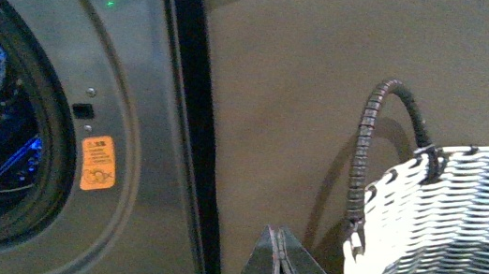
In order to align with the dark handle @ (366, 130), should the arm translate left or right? Right.
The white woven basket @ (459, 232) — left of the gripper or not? No.
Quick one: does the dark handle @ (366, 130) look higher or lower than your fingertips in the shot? Higher.
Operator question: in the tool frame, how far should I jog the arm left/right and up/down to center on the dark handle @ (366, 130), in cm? Right: 6.8 cm / down: 2.8 cm.
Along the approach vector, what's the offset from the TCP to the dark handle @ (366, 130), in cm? 11.7 cm.
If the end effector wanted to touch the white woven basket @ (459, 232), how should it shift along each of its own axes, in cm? Right: 19.4 cm / down: 16.0 cm / forward: 17.6 cm.
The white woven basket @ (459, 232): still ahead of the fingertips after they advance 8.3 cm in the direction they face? Yes.
